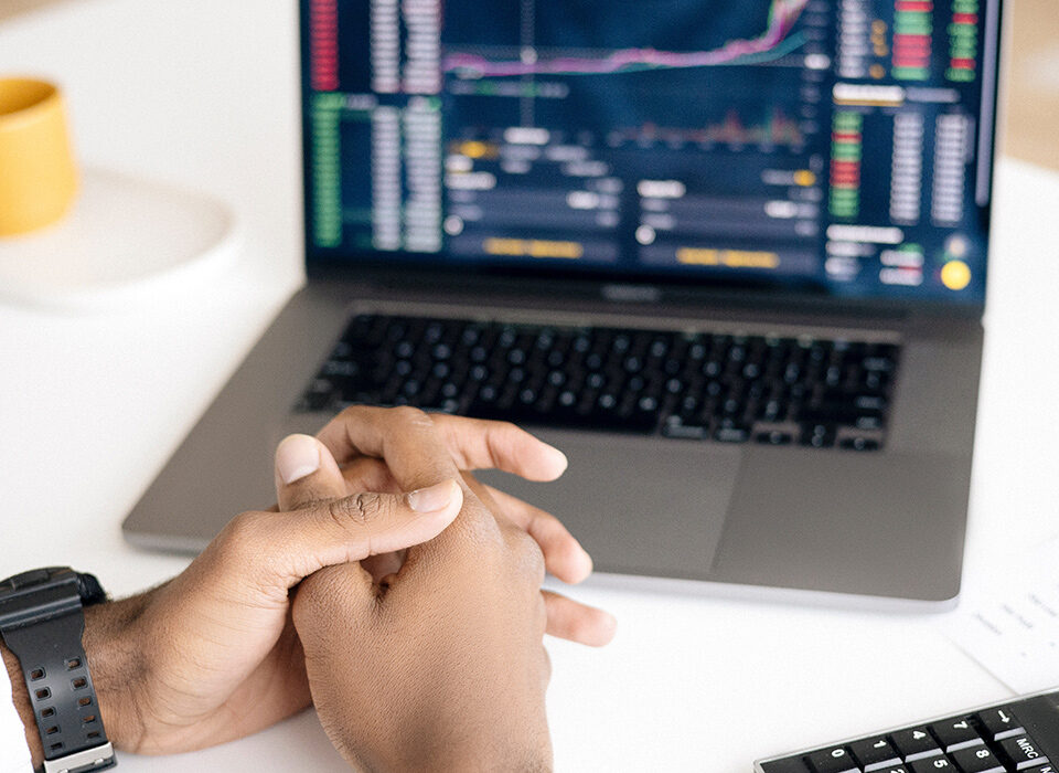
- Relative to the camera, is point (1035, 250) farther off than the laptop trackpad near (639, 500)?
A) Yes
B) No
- A
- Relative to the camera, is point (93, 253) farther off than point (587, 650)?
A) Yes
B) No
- A
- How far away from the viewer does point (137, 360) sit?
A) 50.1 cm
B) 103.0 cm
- B
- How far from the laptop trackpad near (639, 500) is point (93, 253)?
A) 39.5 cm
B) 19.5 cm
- A
